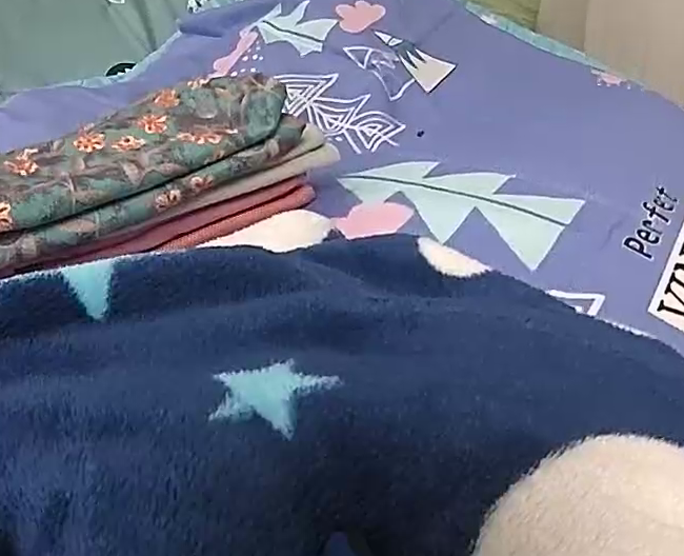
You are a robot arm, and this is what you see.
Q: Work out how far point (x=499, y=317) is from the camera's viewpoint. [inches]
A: 6.4
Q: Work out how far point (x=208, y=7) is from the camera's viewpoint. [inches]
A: 35.7
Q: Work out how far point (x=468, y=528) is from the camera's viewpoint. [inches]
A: 4.3
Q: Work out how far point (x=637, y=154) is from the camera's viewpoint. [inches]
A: 18.7
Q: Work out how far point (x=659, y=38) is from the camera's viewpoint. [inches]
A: 36.7
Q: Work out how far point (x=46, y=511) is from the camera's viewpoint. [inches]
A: 3.9
